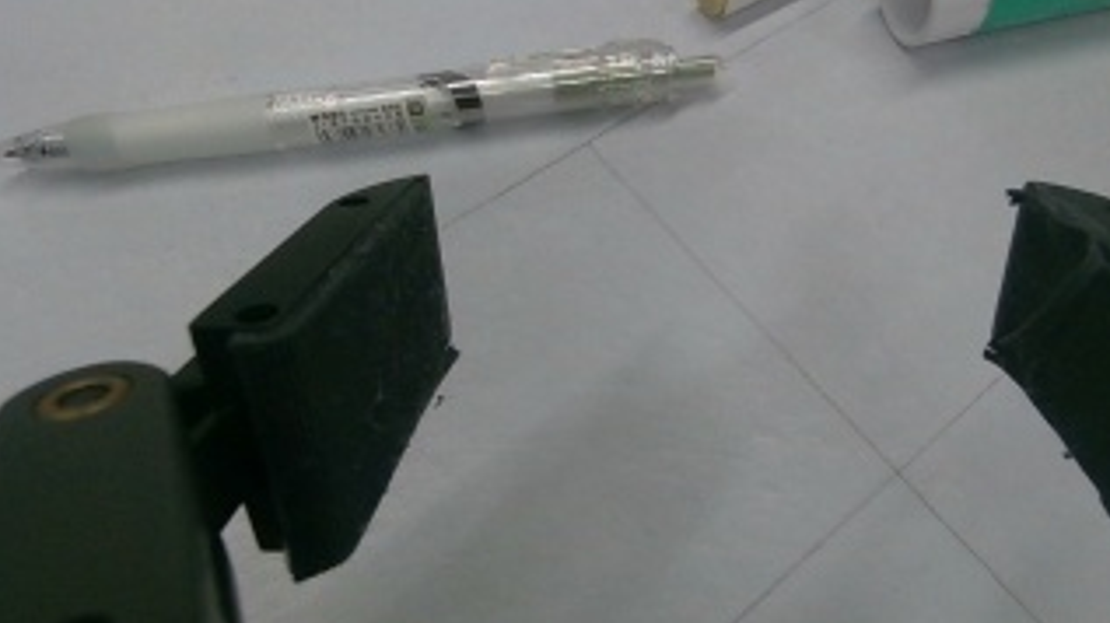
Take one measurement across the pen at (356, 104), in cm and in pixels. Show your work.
Actual size ≈ 1.2 cm
Opposite edges: (354, 84), (361, 139)
Apparent size = √((361 − 354)² + (139 − 84)²) = 55 px
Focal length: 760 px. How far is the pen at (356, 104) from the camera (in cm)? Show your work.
Depth = focal length × actual size / apparent size = 760 × 1.2 / 55 = 16.6 cm
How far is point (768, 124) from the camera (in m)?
0.170
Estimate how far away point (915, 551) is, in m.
0.127
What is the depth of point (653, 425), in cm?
13.6
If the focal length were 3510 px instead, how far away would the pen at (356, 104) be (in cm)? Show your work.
Depth = focal length × actual size / apparent size = 3510 × 1.2 / 55 = 76.6 cm
